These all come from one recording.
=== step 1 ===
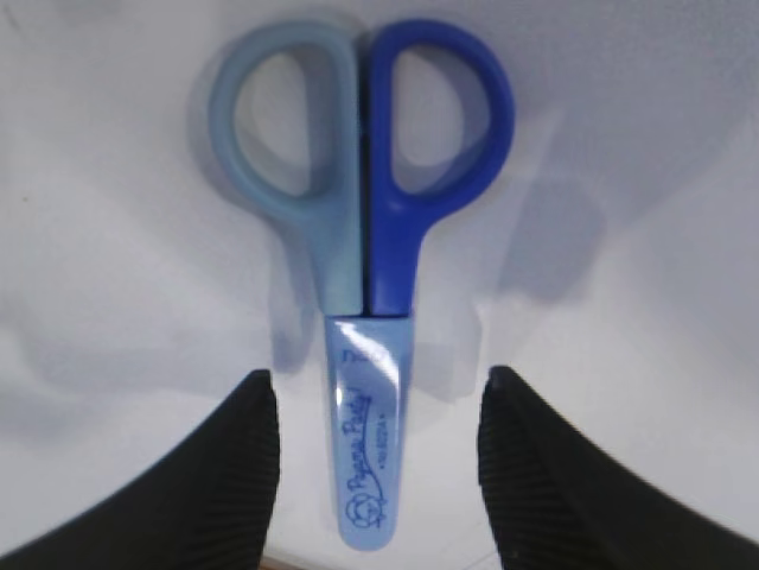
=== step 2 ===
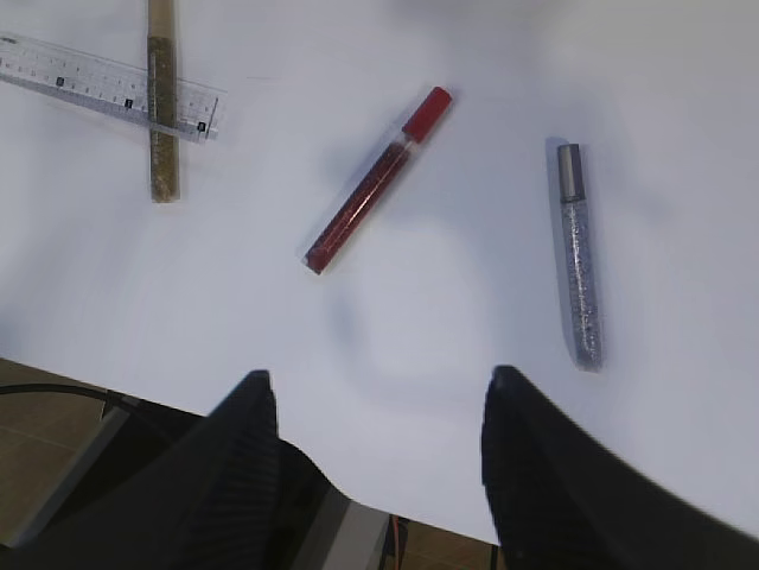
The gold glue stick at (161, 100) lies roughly 29.1 cm from the fingertips.
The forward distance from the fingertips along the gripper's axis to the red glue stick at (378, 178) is 23.0 cm.
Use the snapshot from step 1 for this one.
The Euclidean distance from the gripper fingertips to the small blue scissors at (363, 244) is 3.1 cm.
